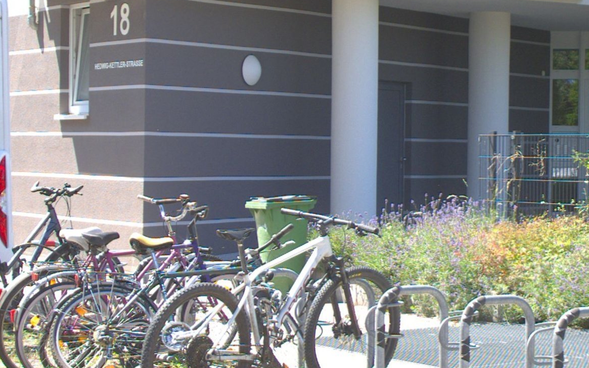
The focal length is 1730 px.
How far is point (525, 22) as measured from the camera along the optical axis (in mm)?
23725

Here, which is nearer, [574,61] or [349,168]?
[349,168]

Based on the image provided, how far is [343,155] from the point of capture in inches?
865

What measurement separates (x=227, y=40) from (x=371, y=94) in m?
2.01

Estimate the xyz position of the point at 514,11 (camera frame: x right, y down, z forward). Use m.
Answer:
(3.00, -2.33, 23.61)

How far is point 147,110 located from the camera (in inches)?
757

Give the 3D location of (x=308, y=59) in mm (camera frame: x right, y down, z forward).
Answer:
(169, -1529, 21368)

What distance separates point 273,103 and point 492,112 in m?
4.19

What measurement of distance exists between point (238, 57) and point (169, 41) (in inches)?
49.7

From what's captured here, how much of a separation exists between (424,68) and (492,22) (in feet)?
3.70

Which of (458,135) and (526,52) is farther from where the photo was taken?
(526,52)

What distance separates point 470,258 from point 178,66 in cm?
630

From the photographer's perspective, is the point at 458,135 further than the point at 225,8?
Yes

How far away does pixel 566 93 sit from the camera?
27.1 metres

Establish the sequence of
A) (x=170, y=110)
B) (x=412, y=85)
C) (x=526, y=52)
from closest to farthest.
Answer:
1. (x=170, y=110)
2. (x=412, y=85)
3. (x=526, y=52)

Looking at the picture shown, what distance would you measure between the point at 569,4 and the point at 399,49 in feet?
8.15

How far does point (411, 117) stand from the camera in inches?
929

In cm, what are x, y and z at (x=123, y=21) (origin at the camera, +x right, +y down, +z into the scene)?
(-195, -183, 1971)

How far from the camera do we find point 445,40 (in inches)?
947

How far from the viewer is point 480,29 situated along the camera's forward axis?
980 inches

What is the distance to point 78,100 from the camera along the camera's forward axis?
821 inches

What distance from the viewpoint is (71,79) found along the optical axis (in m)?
20.9

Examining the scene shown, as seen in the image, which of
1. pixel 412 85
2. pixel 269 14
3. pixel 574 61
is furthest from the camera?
pixel 574 61
